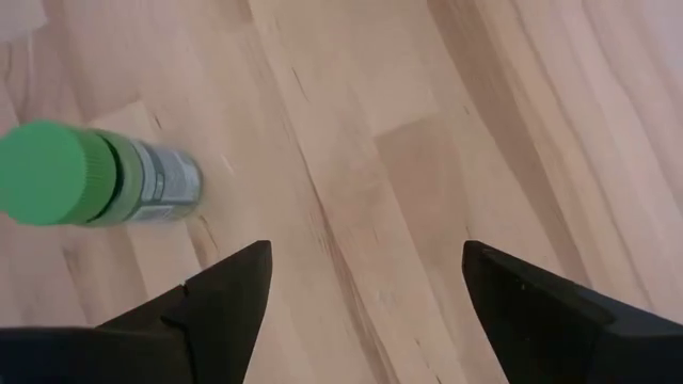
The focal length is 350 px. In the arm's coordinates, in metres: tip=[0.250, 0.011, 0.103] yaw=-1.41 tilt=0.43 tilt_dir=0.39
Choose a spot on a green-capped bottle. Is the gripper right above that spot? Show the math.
Green-capped bottle: at (96, 175)
Spot straight below the gripper: (374, 233)
Error right in the image: about -0.114 m
Error up in the image: about 0.028 m
Image right, in the arm's axes = (cos(yaw), sin(yaw)) = (cos(-1.41), sin(-1.41)) = (0.160, -0.987)
Image up, in the arm's axes = (-sin(yaw), cos(yaw)) = (0.987, 0.160)
Move = error right * image right + error up * image up = -0.114 * (0.160, -0.987) + 0.028 * (0.987, 0.160) = (0.009, 0.117) m
Target = tip + move = (0.250, 0.011) + (0.009, 0.117) = (0.259, 0.128) m
Distance to move = sqrt(0.009^2 + 0.117^2) = 0.117 m
Lined up (within 0.02 m)? 0.117 >= 0.02, so no
